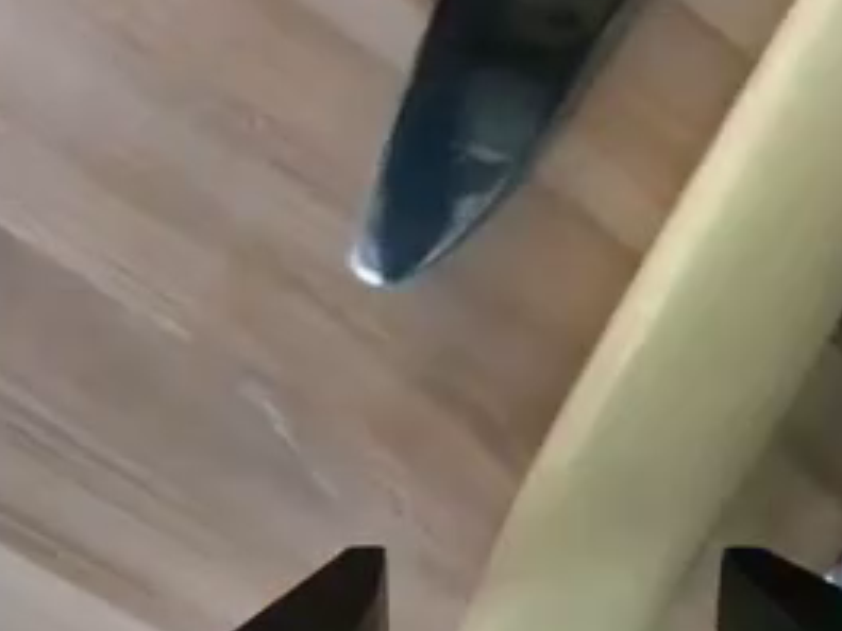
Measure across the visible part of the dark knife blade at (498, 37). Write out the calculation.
Physical size ≈ 1.4 cm
Edges: (433, 6), (583, 78)
Size in pixels = √((583 - 433)² + (78 - 6)²) = 166 px
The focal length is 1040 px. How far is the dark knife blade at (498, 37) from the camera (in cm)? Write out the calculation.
Distance from the camera = focal length · physical size / size in pixels = 1040 · 1.4 / 166 = 8.8 cm
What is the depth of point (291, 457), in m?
0.119
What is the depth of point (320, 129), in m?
0.096
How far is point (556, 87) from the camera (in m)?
0.091
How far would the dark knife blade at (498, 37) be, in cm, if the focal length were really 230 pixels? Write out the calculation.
Distance from the camera = focal length · physical size / size in pixels = 230 · 1.4 / 166 = 1.9 cm
